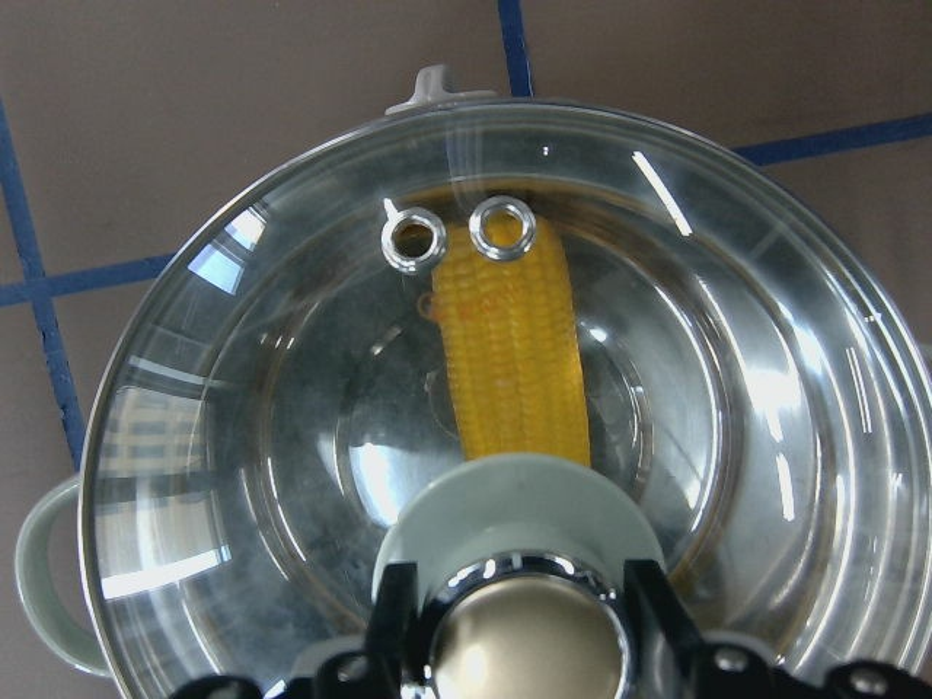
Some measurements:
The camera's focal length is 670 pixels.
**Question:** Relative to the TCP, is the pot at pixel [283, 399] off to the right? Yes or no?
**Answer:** no

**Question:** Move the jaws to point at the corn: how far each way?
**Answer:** 1 mm to the left / 64 mm up

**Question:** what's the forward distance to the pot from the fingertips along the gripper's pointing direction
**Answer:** 83 mm

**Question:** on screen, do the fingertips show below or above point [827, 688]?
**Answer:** above

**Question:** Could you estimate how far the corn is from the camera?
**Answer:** 225 mm

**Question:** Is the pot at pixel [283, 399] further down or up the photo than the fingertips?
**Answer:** up

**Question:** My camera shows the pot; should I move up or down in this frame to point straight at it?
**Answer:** up

